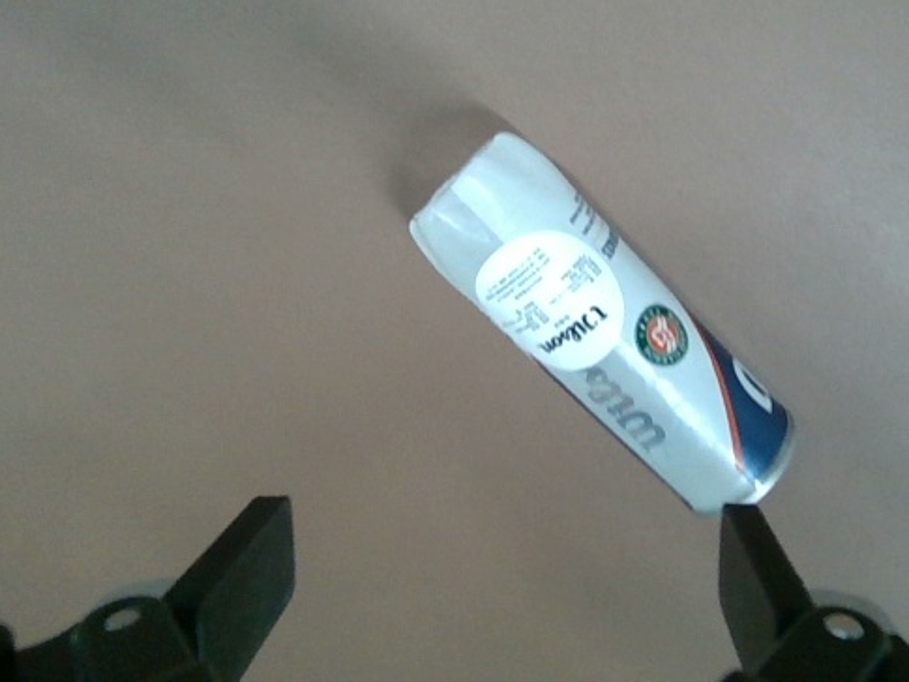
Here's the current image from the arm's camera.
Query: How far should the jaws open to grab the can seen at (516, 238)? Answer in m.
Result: 0.07 m
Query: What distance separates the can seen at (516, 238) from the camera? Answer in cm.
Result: 32 cm
